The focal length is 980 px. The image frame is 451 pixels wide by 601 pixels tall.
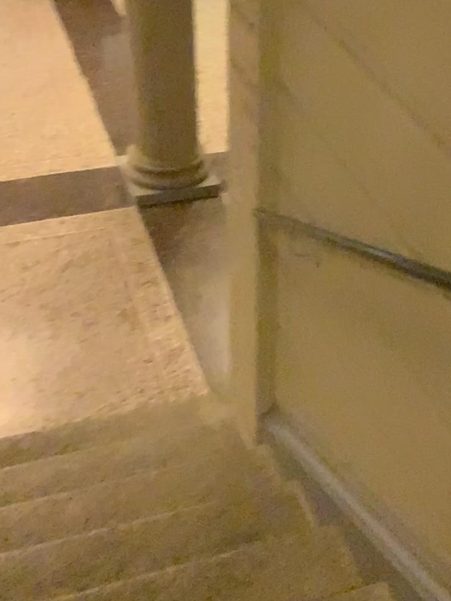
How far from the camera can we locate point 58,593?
2904 millimetres

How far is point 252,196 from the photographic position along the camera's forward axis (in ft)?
9.93

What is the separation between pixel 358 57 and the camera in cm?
212

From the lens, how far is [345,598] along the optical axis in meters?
2.64

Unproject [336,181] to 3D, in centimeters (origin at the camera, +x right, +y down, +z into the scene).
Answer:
(27, -29, 240)

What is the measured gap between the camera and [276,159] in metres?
2.80

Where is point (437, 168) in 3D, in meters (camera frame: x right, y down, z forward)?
(0.41, -0.25, 1.86)

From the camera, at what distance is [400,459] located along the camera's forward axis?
2335 mm

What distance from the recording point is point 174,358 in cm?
482

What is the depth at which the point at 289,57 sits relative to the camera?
8.35 ft

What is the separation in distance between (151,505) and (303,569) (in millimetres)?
747

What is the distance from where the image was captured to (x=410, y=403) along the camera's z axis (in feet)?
7.26

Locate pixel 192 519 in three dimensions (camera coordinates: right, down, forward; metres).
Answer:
(-0.10, 0.70, 3.26)
